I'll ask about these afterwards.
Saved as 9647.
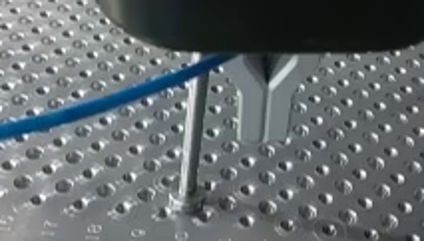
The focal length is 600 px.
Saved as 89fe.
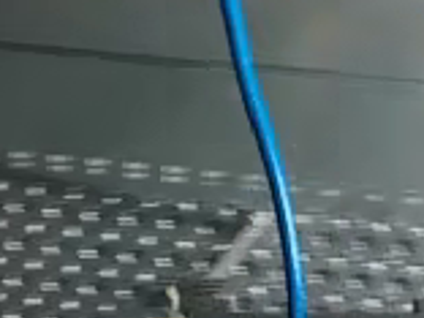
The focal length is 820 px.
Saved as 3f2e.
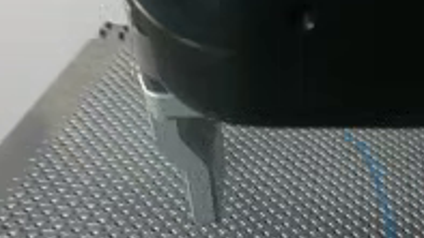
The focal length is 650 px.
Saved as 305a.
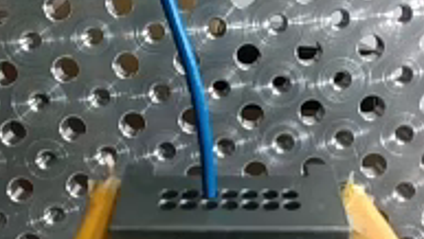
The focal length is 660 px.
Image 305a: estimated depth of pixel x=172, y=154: 226 mm
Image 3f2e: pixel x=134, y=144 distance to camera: 853 mm
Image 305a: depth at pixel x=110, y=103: 220 mm
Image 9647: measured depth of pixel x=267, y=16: 88 mm
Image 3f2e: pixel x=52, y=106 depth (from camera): 924 mm
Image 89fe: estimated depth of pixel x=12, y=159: 434 mm
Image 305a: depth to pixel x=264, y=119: 221 mm
